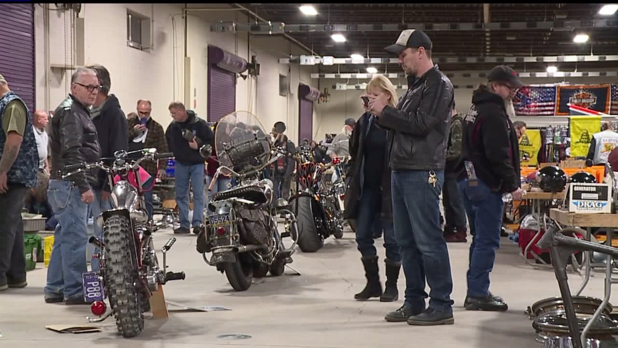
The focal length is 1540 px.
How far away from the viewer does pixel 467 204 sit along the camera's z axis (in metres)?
10.1

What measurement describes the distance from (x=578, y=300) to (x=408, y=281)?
1.79 meters

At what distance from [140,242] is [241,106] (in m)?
28.0

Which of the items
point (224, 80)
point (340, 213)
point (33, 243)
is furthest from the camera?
point (224, 80)

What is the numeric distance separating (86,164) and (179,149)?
9.96 metres

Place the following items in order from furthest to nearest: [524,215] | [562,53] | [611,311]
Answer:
[562,53] → [524,215] → [611,311]

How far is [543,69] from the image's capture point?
5662 cm

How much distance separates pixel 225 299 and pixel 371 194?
132cm

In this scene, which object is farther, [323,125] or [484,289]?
[323,125]

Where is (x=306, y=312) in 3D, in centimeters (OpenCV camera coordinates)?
(-1, 88, 971)

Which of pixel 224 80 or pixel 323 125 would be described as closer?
pixel 224 80

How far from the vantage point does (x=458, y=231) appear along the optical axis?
1803cm

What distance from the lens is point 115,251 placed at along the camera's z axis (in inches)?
320

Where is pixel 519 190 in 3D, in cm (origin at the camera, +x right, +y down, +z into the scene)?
(129, 10, 944)

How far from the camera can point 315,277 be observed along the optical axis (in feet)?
41.8

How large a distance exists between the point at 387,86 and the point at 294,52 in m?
38.2

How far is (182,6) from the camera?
94.0 ft

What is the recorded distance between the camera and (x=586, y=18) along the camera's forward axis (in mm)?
37062

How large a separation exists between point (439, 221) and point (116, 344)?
191cm

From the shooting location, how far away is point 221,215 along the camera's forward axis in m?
10.9

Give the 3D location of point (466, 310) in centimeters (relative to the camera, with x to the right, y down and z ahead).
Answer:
(99, 86, 972)

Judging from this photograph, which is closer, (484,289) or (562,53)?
(484,289)

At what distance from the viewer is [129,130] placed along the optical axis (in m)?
18.8
